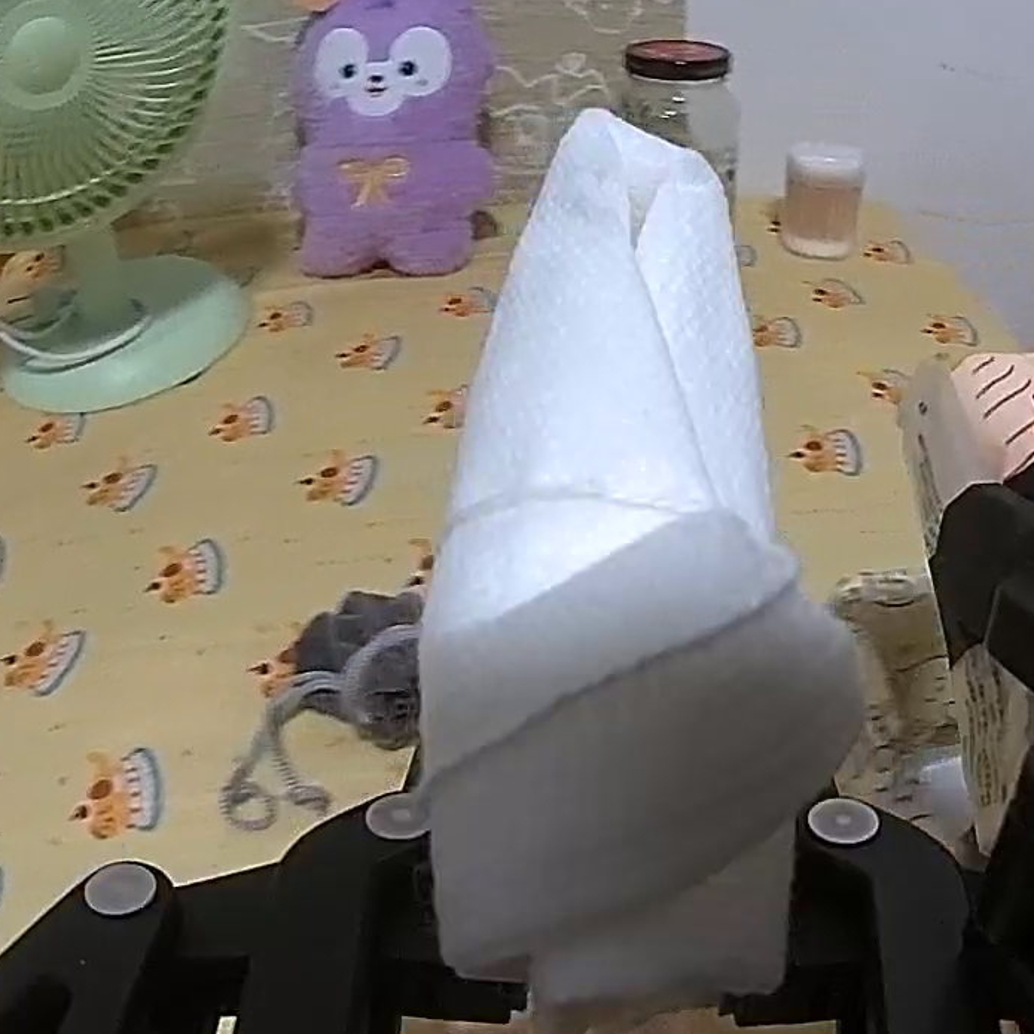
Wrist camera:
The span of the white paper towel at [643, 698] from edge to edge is 2.6cm.
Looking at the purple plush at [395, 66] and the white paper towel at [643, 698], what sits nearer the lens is the white paper towel.
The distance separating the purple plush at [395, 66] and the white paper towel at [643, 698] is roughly 56.4cm.
